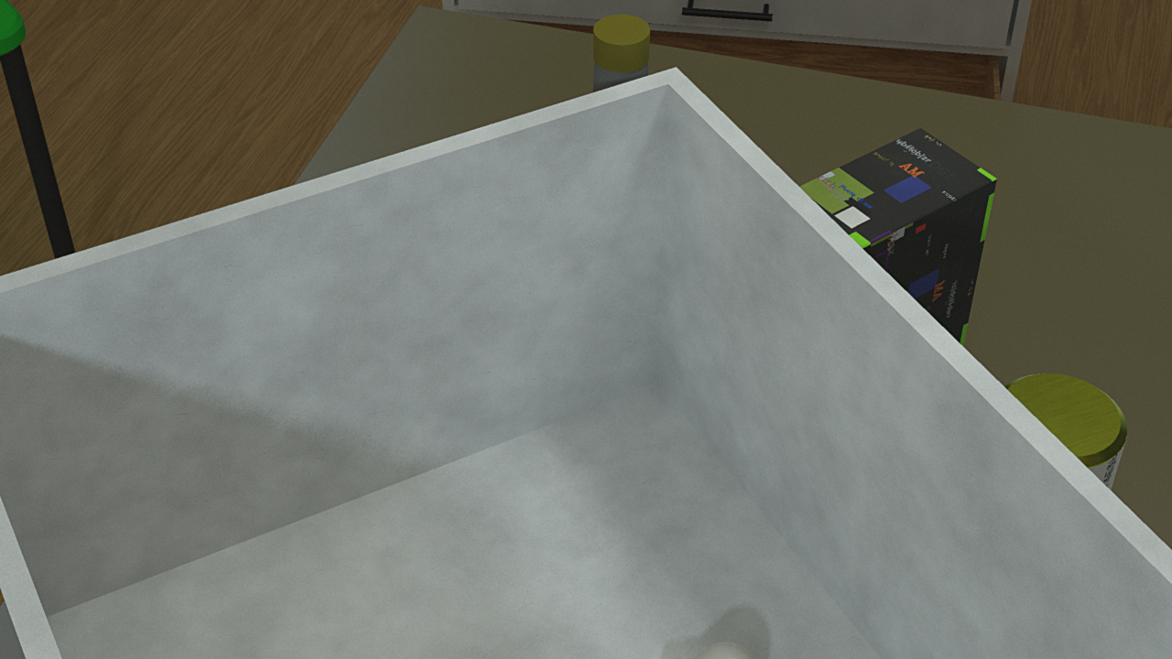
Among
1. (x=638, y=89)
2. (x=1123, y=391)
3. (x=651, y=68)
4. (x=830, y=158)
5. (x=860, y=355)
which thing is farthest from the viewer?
(x=651, y=68)

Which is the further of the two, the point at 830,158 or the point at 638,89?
the point at 830,158

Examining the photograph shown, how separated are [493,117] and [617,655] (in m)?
0.489

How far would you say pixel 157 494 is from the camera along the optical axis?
2.918ft

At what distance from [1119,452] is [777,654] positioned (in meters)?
0.201

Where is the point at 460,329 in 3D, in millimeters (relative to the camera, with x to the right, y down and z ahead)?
(-68, 0, 924)

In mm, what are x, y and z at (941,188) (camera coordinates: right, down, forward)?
(192, -76, 924)

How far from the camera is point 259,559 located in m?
0.933

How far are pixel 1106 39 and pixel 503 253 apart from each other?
2202 mm

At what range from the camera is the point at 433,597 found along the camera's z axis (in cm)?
91.4

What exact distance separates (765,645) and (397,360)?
0.805 feet

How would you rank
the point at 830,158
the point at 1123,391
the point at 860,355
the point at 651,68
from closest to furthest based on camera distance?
the point at 860,355 < the point at 1123,391 < the point at 830,158 < the point at 651,68

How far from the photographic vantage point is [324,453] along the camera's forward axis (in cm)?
93.1

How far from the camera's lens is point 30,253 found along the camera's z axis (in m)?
2.452

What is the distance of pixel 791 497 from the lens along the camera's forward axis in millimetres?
917

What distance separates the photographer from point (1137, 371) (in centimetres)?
104.6

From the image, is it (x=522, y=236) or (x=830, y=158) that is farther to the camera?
(x=830, y=158)

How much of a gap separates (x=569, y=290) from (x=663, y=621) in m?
0.188

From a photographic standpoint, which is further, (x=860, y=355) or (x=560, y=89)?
(x=560, y=89)

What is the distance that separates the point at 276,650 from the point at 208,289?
19.8cm

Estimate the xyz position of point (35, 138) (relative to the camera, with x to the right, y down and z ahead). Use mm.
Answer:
(-691, -240, 2149)

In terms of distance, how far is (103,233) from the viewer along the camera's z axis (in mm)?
2486

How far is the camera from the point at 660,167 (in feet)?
3.027
